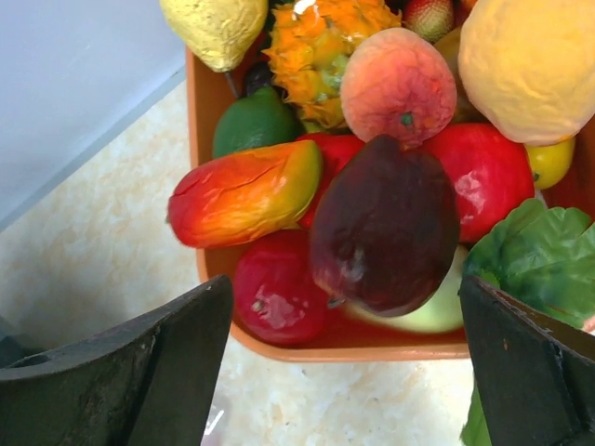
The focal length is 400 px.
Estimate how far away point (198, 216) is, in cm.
23.7
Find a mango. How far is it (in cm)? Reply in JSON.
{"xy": [243, 195], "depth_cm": 22.5}
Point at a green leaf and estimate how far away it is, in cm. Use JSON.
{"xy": [561, 260], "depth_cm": 20.5}
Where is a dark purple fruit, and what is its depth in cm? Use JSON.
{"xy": [385, 227], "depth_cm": 17.4}
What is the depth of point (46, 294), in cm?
58.4
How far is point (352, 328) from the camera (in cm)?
25.7
